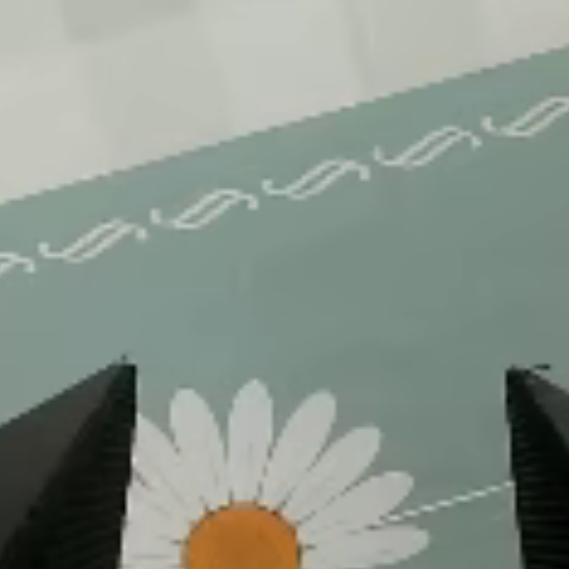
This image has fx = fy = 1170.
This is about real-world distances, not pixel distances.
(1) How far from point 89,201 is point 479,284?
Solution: That's roughly 4.8 in.
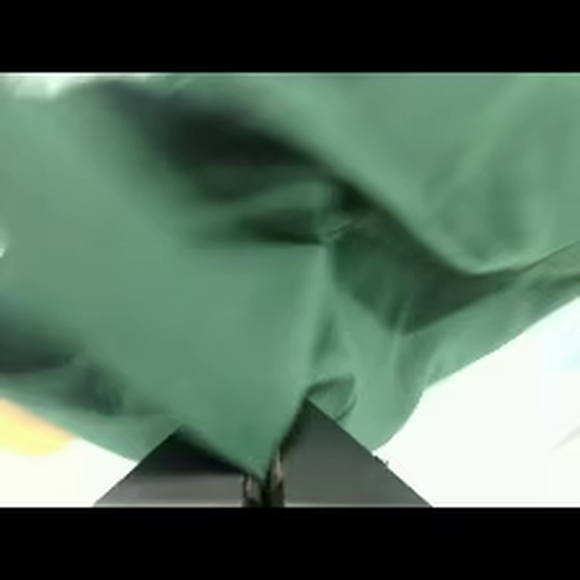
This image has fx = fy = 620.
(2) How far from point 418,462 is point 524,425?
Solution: That's roughly 4.3 in.
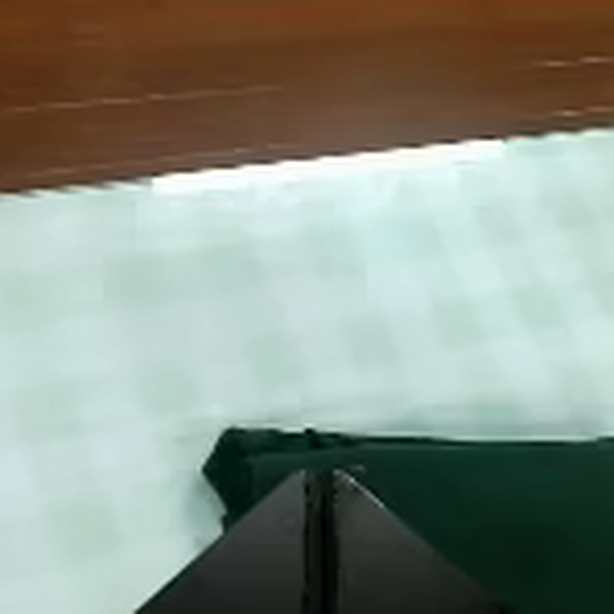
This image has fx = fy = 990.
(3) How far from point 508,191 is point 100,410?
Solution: That's roughly 15.5 in.
